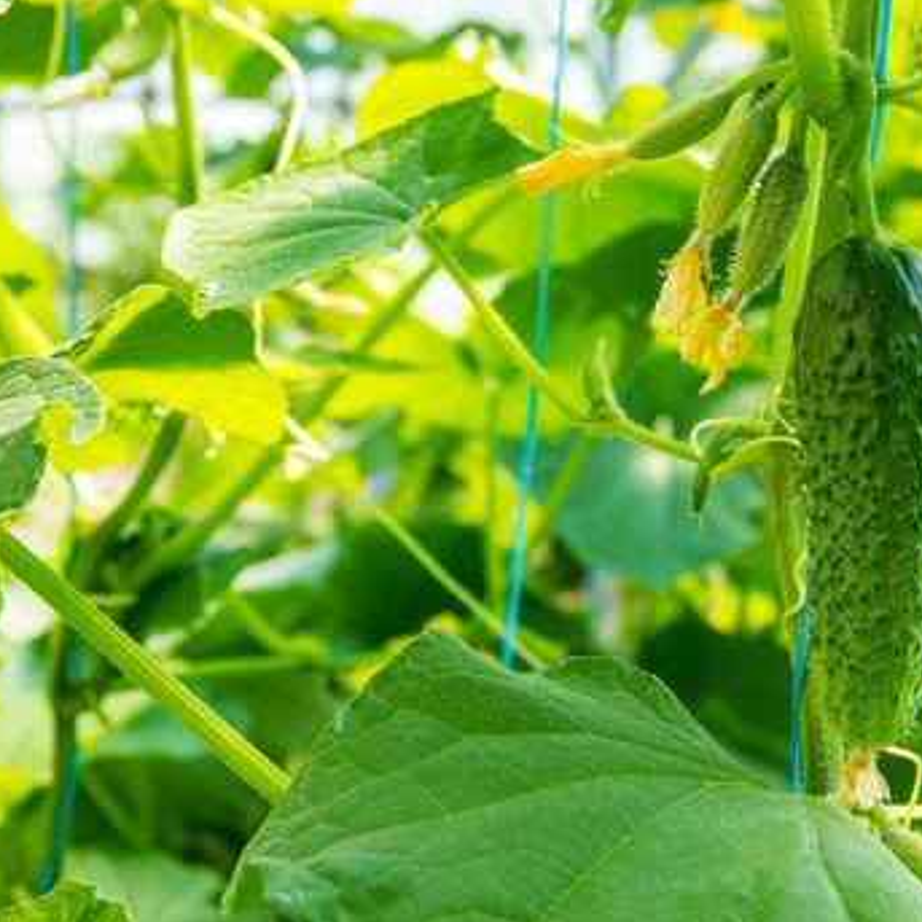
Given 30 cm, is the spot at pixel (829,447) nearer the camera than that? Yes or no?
No.
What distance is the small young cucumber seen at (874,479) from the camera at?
62.9 cm.
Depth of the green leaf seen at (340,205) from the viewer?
70.1 cm.
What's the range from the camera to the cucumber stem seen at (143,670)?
67.1 cm.
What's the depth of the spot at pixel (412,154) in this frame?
73.3 cm.
